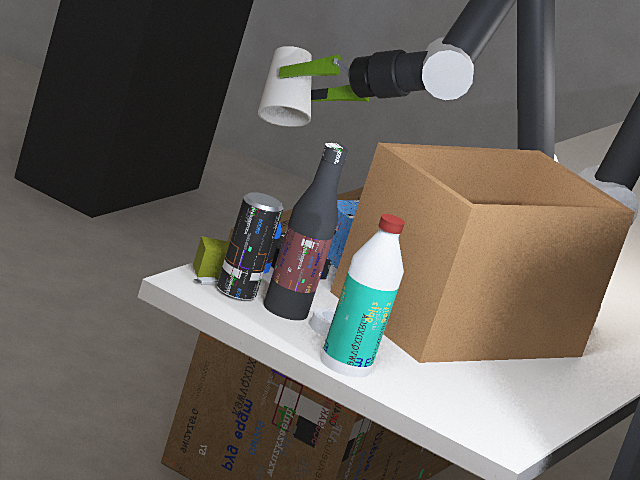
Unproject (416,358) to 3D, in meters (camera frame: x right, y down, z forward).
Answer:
(0.124, 0.152, 2.778)

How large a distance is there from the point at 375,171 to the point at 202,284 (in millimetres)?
272

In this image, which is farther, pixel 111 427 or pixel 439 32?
pixel 439 32

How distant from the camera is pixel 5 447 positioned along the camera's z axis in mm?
4029

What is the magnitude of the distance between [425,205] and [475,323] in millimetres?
170

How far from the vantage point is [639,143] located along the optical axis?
9.782ft

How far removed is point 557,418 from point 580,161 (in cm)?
119.6

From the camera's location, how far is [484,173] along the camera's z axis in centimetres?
296.8

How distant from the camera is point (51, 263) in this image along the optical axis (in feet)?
16.096

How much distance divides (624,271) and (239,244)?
2.730ft

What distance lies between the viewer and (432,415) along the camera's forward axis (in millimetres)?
2633

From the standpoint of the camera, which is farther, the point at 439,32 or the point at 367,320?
the point at 439,32

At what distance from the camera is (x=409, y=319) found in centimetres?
279.0

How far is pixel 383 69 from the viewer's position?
3108mm

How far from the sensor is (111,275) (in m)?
4.944

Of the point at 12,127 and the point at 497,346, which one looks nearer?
the point at 497,346

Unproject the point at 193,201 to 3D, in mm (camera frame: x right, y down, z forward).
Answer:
(-325, -99, 5558)

